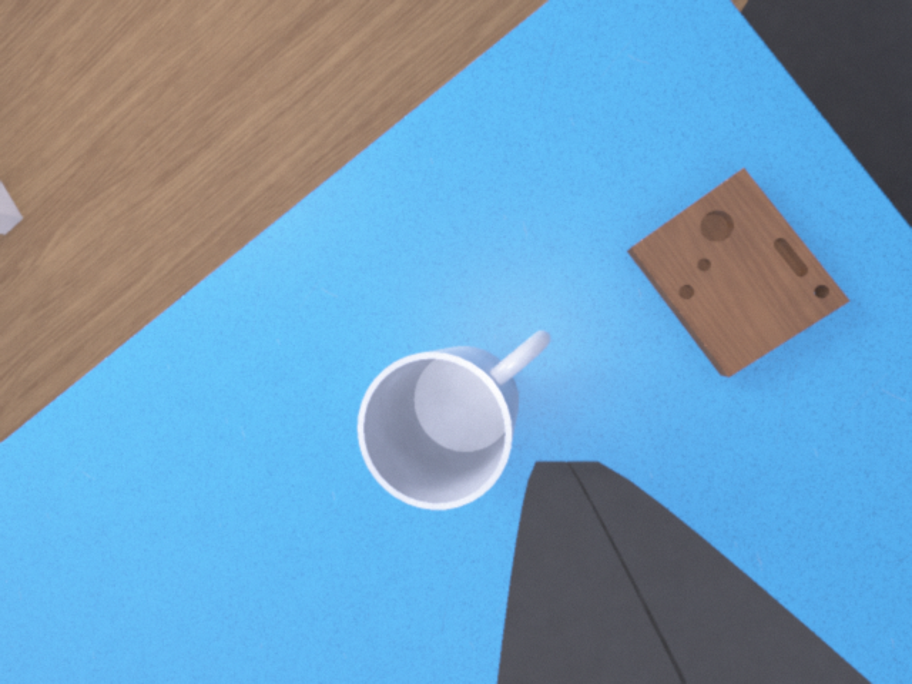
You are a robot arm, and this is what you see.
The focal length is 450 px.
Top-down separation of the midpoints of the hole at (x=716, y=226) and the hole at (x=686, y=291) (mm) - 44 mm
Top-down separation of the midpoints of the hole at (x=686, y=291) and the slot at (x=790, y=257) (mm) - 63 mm
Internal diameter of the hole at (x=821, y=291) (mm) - 8 mm
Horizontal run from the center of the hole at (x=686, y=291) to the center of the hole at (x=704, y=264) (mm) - 20 mm
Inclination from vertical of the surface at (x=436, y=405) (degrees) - 90 degrees
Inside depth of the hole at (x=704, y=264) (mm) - 5 mm
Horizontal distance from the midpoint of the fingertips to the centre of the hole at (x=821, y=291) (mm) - 174 mm
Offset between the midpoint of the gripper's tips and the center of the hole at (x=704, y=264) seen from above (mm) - 124 mm
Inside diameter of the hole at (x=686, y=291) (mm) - 9 mm
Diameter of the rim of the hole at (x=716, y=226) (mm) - 20 mm
